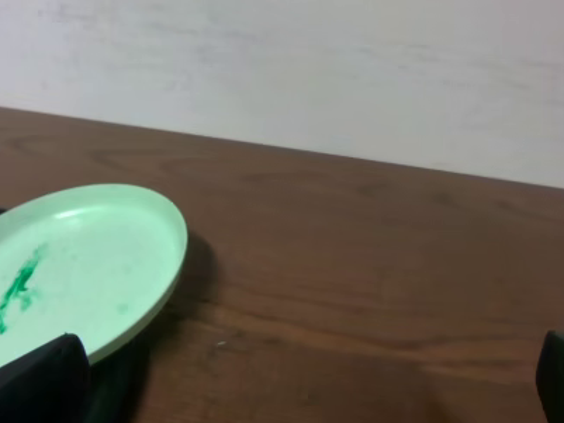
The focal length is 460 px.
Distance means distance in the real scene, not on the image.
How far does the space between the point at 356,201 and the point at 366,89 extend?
15.4 centimetres

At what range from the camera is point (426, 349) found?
33.1 cm

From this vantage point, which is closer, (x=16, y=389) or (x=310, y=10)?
(x=16, y=389)

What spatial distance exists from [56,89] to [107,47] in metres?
0.107

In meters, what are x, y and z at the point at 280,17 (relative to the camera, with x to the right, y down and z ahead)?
(-0.001, -0.234, 0.546)

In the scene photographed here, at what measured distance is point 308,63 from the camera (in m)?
0.565

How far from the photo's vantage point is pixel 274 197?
0.510m

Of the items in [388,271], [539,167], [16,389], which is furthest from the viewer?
[539,167]

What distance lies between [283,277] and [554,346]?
30.8 cm

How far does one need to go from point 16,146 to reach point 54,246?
0.277m

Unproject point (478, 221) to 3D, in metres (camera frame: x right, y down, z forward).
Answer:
(0.218, 0.011, 0.493)

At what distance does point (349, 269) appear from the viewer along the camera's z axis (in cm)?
40.7

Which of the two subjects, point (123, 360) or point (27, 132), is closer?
point (123, 360)

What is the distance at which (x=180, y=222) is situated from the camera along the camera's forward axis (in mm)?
342

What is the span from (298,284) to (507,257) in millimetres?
214

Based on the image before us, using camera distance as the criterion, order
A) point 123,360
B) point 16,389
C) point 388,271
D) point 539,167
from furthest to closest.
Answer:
1. point 539,167
2. point 388,271
3. point 123,360
4. point 16,389

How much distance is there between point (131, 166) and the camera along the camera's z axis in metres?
0.549

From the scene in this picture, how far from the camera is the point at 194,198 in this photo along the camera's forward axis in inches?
19.47

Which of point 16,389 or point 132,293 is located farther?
point 132,293

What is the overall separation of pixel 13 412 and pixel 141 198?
31.3 centimetres

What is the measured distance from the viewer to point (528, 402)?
0.964ft

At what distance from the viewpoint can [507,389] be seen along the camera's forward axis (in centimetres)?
30.2

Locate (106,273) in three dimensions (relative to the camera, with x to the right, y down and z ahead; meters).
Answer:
(-0.127, 0.045, 0.337)
